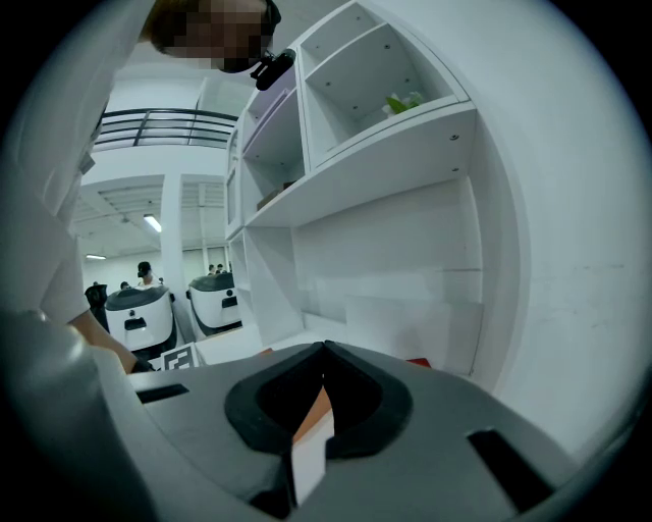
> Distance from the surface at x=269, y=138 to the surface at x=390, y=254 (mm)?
625 millimetres
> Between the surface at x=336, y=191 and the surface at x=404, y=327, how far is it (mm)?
420 millimetres
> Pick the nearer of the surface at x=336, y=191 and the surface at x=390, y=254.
the surface at x=336, y=191
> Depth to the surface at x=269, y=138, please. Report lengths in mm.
481 millimetres
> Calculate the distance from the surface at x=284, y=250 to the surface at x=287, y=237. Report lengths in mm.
66 millimetres
